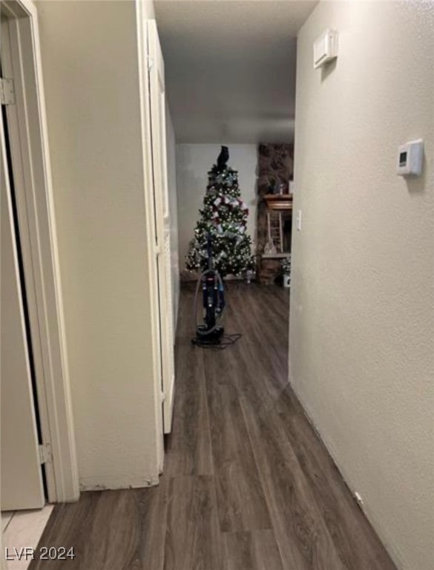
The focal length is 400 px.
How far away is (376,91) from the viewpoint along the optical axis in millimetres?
1550

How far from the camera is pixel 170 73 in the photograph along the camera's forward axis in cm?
322

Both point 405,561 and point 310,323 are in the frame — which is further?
point 310,323

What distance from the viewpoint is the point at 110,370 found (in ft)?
5.99

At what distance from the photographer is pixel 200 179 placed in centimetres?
693

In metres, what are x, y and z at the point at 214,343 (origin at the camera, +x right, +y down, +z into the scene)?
(-0.02, 0.56, 3.89)

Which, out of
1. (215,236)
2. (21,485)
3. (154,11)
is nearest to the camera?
(21,485)

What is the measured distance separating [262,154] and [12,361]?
19.7 ft

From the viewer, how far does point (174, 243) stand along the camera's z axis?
14.4ft

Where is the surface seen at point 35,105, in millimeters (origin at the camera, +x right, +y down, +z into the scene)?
(-680, -676, 1513)

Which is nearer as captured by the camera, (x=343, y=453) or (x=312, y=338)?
(x=343, y=453)

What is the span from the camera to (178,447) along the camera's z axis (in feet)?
7.36

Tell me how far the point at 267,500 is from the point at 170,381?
0.85 m

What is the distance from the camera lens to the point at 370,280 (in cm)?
164

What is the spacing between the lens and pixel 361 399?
5.71 ft

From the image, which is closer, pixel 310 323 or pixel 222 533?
pixel 222 533

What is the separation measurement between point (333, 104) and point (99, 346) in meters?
1.62

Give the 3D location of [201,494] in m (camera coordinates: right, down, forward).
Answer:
(-0.07, 0.97, 1.87)

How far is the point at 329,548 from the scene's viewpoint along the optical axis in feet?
5.12

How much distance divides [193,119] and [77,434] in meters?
4.05

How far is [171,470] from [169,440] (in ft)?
0.91

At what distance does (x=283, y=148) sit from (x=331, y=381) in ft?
18.1

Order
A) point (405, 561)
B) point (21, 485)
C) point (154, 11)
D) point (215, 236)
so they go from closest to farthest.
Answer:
point (405, 561)
point (21, 485)
point (154, 11)
point (215, 236)
